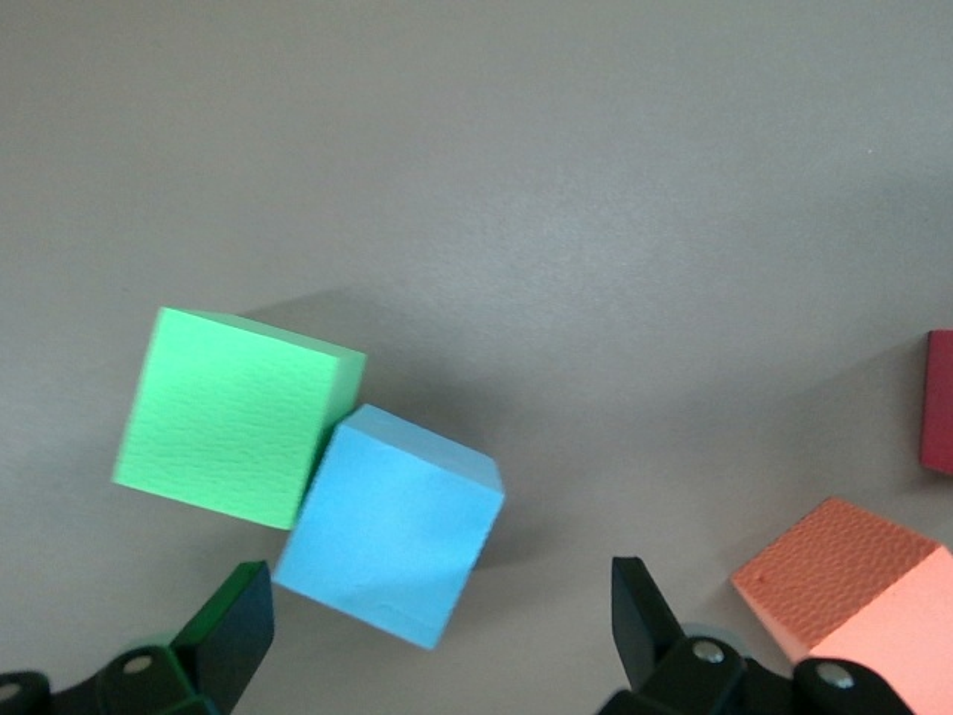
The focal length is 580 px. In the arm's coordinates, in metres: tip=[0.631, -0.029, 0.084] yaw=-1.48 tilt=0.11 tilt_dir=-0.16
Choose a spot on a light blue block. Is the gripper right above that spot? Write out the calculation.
Light blue block: at (402, 505)
Spot straight below the gripper: (445, 535)
Gap right in the image ≈ -0.014 m
Gap up in the image ≈ 0.010 m
Image right, in the arm's axes = (cos(yaw), sin(yaw)) = (cos(-1.48), sin(-1.48)) = (0.091, -0.996)
Image up, in the arm's axes = (-sin(yaw), cos(yaw)) = (0.996, 0.091)
Move = gap right × image right + gap up × image up = -0.014 × (0.091, -0.996) + 0.010 × (0.996, 0.091) = (0.009, 0.015) m
Target = tip + move = (0.631, -0.029) + (0.009, 0.015) = (0.640, -0.014) m
Length of the move = √(0.009² + 0.015²) = 0.017 m
Lined up (within 0.02 m)? 0.017 < 0.02, so yes
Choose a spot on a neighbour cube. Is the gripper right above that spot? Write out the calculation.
Neighbour cube: at (852, 587)
Spot straight below the gripper: (445, 535)
Gap right in the image ≈ 0.147 m
Gap up in the image ≈ -0.026 m
Image right, in the arm's axes = (cos(yaw), sin(yaw)) = (cos(-1.48), sin(-1.48)) = (0.091, -0.996)
Image up, in the arm's axes = (-sin(yaw), cos(yaw)) = (0.996, 0.091)
Move = gap right × image right + gap up × image up = 0.147 × (0.091, -0.996) + (-0.026) × (0.996, 0.091) = (-0.013, -0.149) m
Target = tip + move = (0.631, -0.029) + (-0.013, -0.149) = (0.618, -0.178) m
Length of the move = √((-0.013)² + (-0.149)²) = 0.150 m
Lined up (within 0.02 m)? 0.150 ≥ 0.02, so no
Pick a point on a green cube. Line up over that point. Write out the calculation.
Green cube: at (243, 398)
Spot straight below the gripper: (445, 535)
Gap right in the image ≈ -0.066 m
Gap up in the image ≈ 0.048 m
Image right, in the arm's axes = (cos(yaw), sin(yaw)) = (cos(-1.48), sin(-1.48)) = (0.091, -0.996)
Image up, in the arm's axes = (-sin(yaw), cos(yaw)) = (0.996, 0.091)
Move = gap right × image right + gap up × image up = -0.066 × (0.091, -0.996) + 0.048 × (0.996, 0.091) = (0.042, 0.070) m
Target = tip + move = (0.631, -0.029) + (0.042, 0.070) = (0.673, 0.041) m
Length of the move = √(0.042² + 0.070²) = 0.082 m
Lined up before the move (within 0.02 m)? 0.082 ≥ 0.02, so no
